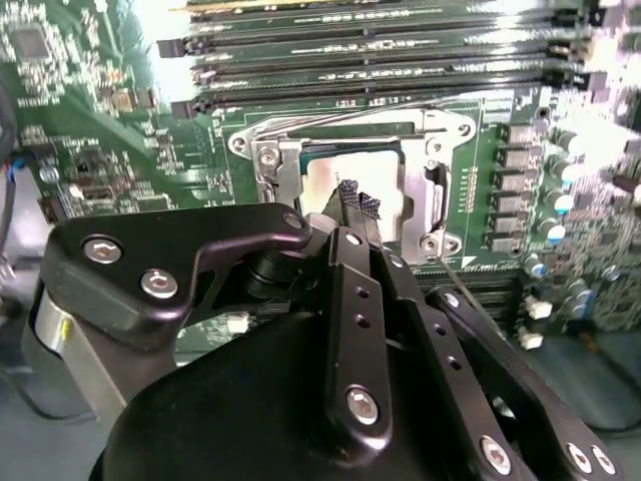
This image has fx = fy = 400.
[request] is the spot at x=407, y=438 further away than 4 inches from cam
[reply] Nope
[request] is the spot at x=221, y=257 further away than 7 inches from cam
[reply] Nope
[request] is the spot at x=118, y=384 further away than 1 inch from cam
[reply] Yep
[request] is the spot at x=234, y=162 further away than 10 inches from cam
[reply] Nope
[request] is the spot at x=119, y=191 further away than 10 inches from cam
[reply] Nope
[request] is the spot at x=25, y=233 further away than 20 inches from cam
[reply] Nope
